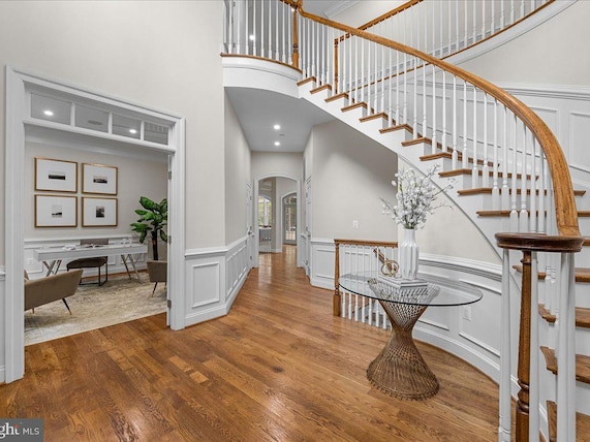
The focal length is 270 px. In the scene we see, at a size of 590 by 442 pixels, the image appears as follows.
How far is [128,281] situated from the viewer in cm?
543

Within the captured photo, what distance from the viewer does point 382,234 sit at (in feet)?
14.1

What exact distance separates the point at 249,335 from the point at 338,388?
124 centimetres

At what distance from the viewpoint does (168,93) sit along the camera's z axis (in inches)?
118

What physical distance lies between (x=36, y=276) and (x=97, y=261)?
4.04 feet

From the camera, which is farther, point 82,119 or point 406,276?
point 82,119

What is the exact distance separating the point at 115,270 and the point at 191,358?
4.70 metres

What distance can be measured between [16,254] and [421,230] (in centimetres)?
358

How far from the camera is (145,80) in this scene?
2.85 m

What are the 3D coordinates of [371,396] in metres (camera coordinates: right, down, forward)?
(0.54, 1.23, 1.88)

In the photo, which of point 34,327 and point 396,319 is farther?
point 34,327

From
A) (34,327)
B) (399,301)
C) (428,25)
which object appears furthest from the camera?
(428,25)

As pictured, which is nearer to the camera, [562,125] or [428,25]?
[562,125]

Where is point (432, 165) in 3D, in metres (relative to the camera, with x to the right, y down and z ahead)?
(1.26, -0.50, 2.41)

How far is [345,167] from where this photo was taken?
186 inches

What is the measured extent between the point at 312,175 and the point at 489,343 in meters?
3.84

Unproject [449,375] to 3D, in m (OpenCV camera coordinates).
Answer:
(1.26, 1.25, 2.13)

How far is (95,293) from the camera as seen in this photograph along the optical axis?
4.54 m

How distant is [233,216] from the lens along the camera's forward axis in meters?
4.23

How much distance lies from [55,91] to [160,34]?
1.24 metres

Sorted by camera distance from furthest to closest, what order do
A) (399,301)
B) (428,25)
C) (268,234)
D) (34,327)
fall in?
1. (268,234)
2. (428,25)
3. (34,327)
4. (399,301)

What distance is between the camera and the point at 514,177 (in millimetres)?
1667

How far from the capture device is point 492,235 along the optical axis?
6.09ft
